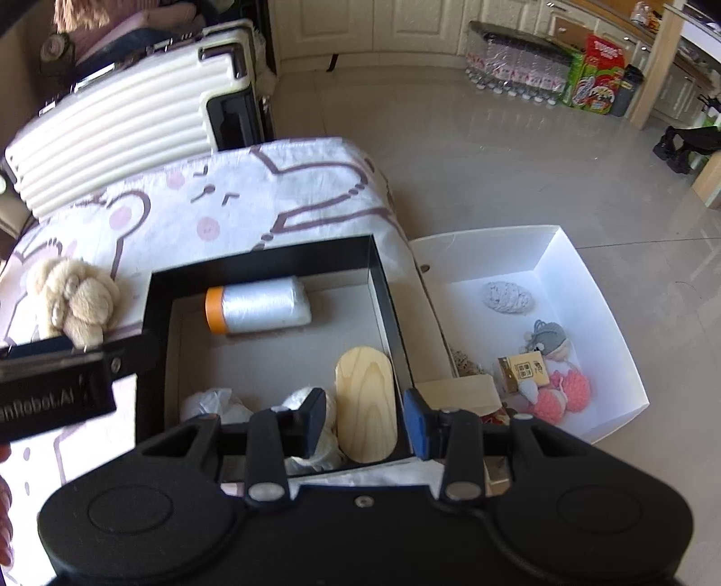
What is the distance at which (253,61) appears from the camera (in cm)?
36.8

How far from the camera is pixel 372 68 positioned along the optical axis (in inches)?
40.05

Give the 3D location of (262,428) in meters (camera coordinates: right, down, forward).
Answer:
(-0.028, 0.030, 0.082)

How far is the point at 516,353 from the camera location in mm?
460

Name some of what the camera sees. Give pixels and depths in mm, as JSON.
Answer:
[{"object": "small yellow carton", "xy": [525, 369], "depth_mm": 432}, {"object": "oval wooden board", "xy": [366, 405], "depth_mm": 241}, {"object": "white yarn ball", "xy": [328, 445], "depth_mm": 209}]

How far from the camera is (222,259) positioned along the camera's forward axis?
25.6 centimetres

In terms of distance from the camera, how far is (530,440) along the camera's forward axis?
7.3 centimetres

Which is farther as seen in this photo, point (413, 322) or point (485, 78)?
point (485, 78)

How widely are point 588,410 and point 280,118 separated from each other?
0.994 meters

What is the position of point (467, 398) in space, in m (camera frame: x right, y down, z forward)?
(0.088, 0.075, 0.280)

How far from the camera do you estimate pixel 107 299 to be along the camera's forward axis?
0.902ft

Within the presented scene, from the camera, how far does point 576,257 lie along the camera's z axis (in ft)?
1.404

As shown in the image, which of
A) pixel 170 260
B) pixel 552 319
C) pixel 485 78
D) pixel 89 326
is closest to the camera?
pixel 89 326

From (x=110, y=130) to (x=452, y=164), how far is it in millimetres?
694

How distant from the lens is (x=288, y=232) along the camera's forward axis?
1.169ft

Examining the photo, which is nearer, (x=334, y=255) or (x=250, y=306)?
(x=250, y=306)

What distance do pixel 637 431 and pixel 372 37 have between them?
4.534 feet

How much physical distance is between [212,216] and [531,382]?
1.538 ft
